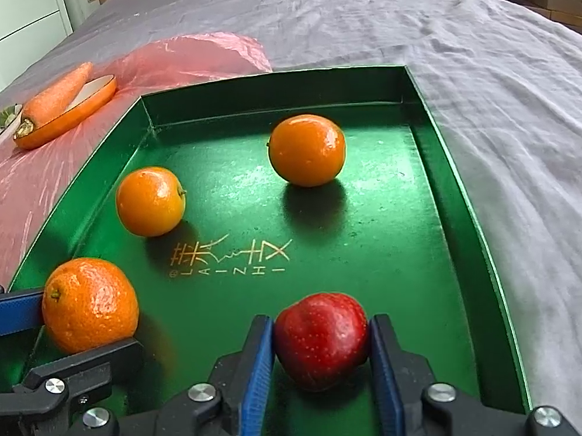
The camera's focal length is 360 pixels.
Q1. Reading the image line by line, starting at the top like a page of text, which of the red apple seen at column 319, row 336 or the carrot seen at column 46, row 104 comes later?
A1. the red apple

Q2. From the camera's viewpoint, should the carrot seen at column 46, row 104 be moved left or right to close the sideways gap to the red apple seen at column 319, row 336?
A2. right

Q3. Which way, right or left, should you tell someone standing in front of the camera and facing it to turn so the carrot seen at column 46, row 104 is straight ahead?
A3. right

Q4. Consider two claims. First: the red apple seen at column 319, row 336 is farther from the lens than the carrot seen at column 46, row 104. Second: the carrot seen at column 46, row 104 is farther from the lens than the red apple seen at column 319, row 336. Which one is wrong, the second claim or the first claim?
A4. the first claim

Q5. To bring the camera into contact with one of the red apple seen at column 319, row 336 or the carrot seen at column 46, row 104, which needs more travel?
A5. the carrot

